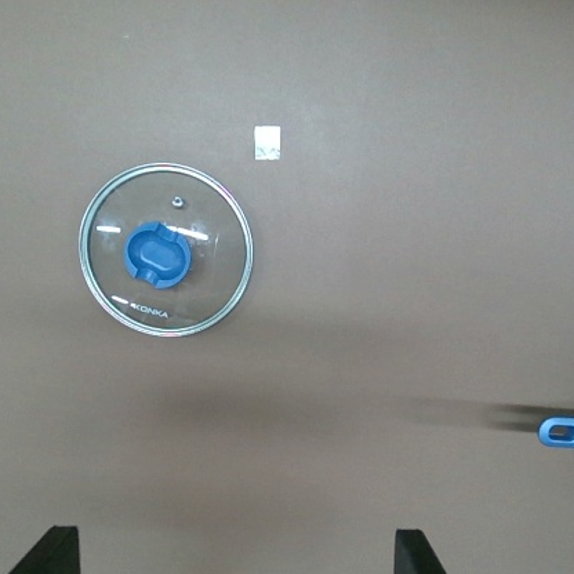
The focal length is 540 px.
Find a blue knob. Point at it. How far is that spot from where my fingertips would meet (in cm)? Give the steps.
Where the fingertips would meet: pixel (239, 539), depth ~ 16.4 cm
Blue knob: pixel (156, 251), depth ~ 50.8 cm
Forward = object depth - fingertip depth = 50.8 - 16.4 = 34.4 cm
Right of the fingertips ~ -10.0 cm
Down from the fingertips ~ -14.3 cm
Total distance = sqrt(forward**2 + right**2 + down**2) = sqrt(34.4**2 + (-10.0)**2 + (-14.3)**2) = 38.6 cm
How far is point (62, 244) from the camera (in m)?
0.531
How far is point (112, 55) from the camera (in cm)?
48.9
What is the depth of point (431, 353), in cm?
57.0
